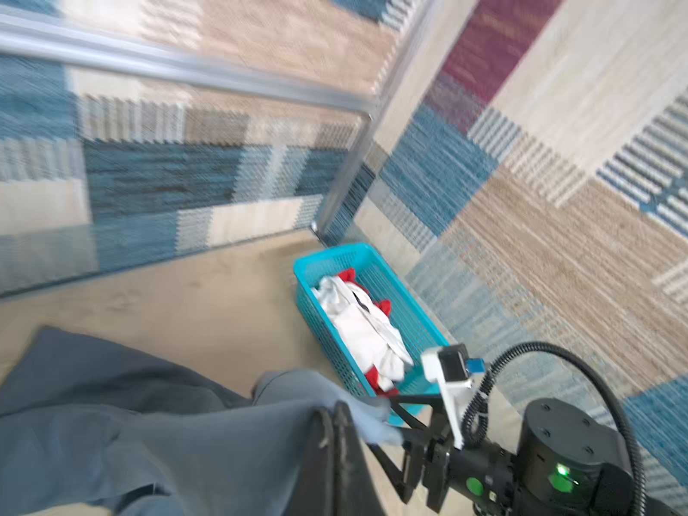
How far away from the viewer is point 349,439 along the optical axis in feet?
0.248

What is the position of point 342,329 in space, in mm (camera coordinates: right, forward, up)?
(-6, 587, -133)

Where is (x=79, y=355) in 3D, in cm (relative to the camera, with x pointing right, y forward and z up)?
(-39.6, 41.8, -13.6)

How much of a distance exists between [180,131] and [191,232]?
22.3 cm

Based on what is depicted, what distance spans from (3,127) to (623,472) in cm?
69.1

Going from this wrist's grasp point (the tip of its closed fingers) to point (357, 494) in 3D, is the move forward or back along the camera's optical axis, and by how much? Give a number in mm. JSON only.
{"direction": "back", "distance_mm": 34}

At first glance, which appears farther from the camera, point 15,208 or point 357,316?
point 357,316

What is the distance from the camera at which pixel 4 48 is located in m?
0.258

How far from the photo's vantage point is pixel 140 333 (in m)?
0.489

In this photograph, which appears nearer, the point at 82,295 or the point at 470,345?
the point at 82,295

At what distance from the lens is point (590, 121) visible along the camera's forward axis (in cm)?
45.2

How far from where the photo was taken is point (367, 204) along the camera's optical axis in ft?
2.611

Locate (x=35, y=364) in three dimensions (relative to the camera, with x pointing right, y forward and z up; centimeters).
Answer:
(-44.0, 39.5, -14.2)

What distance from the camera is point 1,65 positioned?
11.28 inches

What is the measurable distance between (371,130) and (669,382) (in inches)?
27.05

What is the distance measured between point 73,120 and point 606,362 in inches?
34.48

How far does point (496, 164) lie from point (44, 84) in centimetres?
68.2

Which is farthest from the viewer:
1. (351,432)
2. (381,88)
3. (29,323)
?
(381,88)

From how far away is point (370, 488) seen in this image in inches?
2.48

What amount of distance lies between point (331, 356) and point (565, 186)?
508 millimetres

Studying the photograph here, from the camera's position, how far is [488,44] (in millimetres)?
518

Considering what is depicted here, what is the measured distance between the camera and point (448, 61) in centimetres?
57.2

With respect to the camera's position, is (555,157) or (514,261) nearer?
(555,157)

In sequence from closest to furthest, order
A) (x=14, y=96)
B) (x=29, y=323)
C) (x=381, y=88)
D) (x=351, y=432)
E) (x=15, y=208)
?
(x=351, y=432)
(x=14, y=96)
(x=15, y=208)
(x=29, y=323)
(x=381, y=88)

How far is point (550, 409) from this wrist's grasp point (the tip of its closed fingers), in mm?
275

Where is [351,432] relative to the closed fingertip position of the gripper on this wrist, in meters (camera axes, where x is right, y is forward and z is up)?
(0.007, -0.017, 0.005)

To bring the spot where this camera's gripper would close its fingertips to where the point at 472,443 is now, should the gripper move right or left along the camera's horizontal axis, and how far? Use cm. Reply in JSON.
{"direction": "right", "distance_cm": 14.0}
